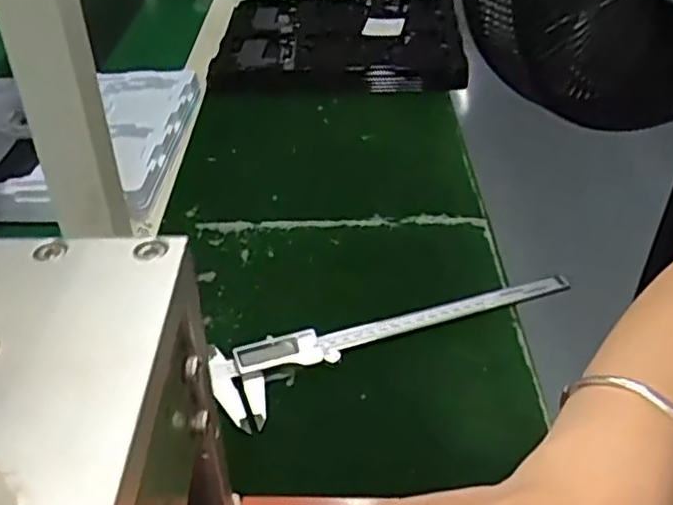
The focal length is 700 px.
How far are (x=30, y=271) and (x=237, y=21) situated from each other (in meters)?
0.85

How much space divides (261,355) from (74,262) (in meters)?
0.30

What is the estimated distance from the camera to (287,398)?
47.1cm

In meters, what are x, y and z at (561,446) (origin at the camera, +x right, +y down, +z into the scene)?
(0.084, 0.073, 0.270)

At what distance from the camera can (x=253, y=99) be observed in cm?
81.9

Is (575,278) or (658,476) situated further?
(575,278)

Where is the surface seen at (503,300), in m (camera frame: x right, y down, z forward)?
(0.127, 0.037, 0.548)

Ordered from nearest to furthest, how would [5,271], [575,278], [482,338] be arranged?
1. [5,271]
2. [482,338]
3. [575,278]

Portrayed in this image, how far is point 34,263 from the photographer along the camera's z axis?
0.20 m

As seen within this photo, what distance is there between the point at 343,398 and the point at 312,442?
0.04 meters

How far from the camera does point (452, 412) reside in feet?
1.54

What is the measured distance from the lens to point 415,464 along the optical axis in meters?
0.44

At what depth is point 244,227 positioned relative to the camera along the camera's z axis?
2.057 ft

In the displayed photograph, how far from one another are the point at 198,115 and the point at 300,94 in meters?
0.12

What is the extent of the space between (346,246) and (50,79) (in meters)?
0.29

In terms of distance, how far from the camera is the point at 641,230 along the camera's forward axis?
965 mm

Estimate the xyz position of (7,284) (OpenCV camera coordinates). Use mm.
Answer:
(-91, 9, 189)

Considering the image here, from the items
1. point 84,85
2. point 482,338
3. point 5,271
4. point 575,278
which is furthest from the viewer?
point 575,278

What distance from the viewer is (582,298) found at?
1107mm

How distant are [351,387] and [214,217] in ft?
0.77

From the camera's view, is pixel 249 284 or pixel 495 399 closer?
pixel 495 399

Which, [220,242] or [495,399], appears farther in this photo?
[220,242]

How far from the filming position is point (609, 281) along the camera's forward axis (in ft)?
3.50
